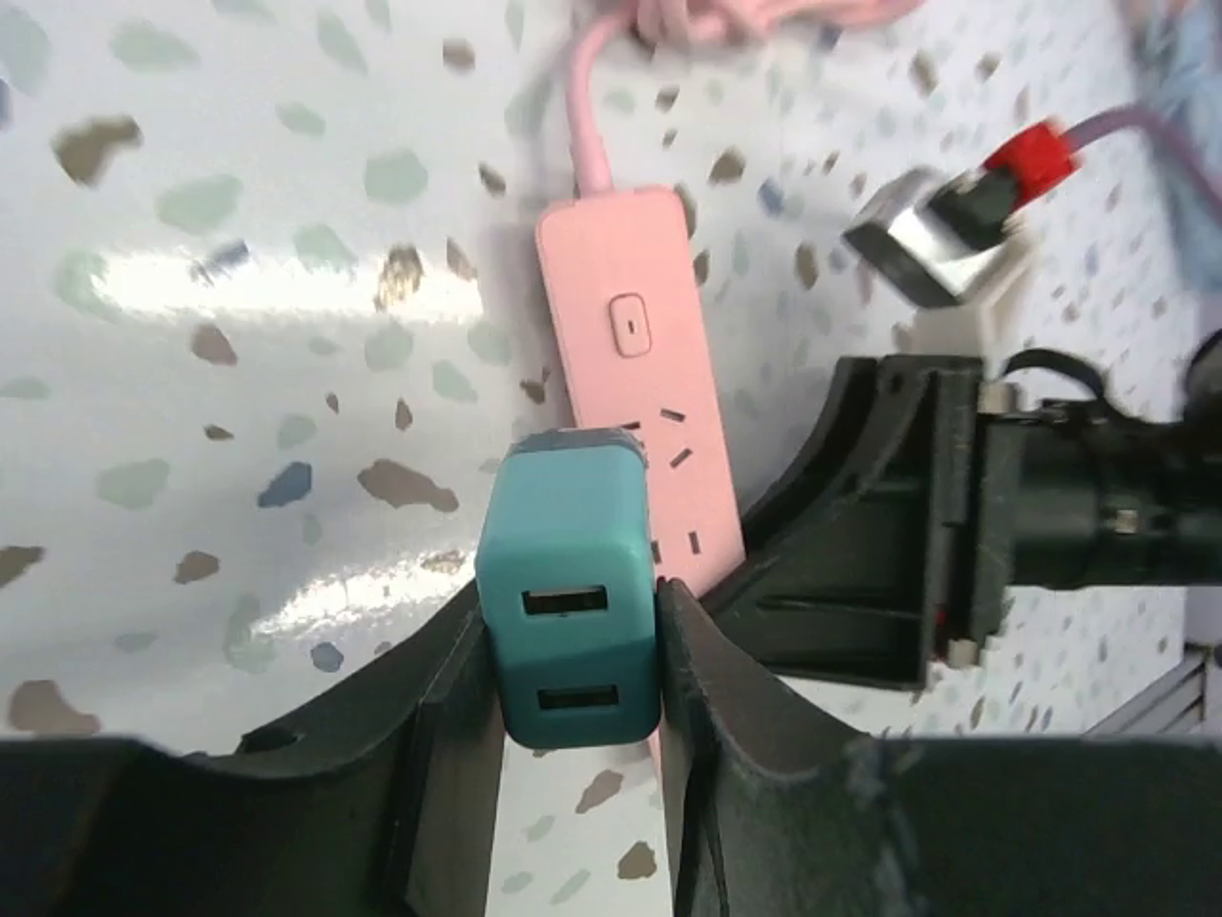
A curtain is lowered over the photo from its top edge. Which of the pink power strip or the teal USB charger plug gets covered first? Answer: the pink power strip
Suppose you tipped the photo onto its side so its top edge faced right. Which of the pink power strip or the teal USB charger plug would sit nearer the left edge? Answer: the teal USB charger plug
